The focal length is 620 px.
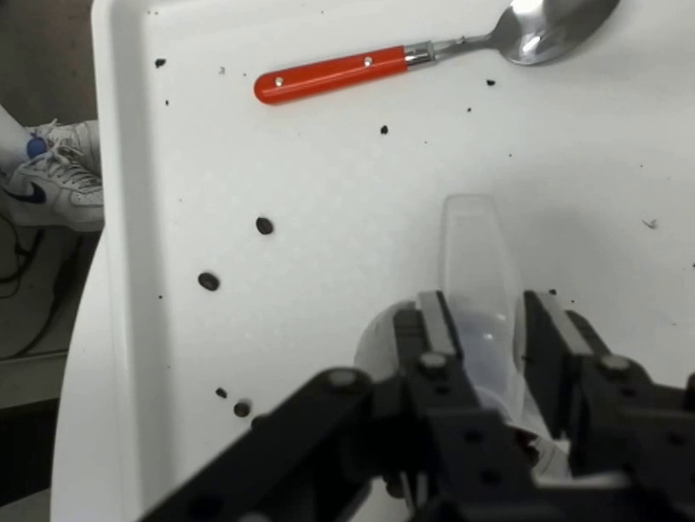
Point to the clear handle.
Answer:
(473, 239)

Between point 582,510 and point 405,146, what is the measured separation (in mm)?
259

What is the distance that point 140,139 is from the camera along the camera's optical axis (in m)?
0.365

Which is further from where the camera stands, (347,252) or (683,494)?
(347,252)

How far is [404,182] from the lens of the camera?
33.0 cm

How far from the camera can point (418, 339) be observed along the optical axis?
0.147 meters

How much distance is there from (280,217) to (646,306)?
19.2cm

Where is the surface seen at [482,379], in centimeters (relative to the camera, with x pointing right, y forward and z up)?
(3.5, 16.0, -3.1)

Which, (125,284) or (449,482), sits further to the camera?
(125,284)

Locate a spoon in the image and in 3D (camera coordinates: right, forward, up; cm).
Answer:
(563,16), at (10.5, 30.3, 11.9)

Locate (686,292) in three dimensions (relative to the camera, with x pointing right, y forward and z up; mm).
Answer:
(160, 291, -15)

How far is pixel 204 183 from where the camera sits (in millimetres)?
357

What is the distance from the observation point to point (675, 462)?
9.2 cm

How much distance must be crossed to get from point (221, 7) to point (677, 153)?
25.8cm

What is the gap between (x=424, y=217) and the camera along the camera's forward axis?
325 millimetres

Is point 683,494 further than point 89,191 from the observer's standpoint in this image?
No

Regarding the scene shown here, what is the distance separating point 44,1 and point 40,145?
0.431 m

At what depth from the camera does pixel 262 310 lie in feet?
1.126

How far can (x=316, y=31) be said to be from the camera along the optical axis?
0.349m
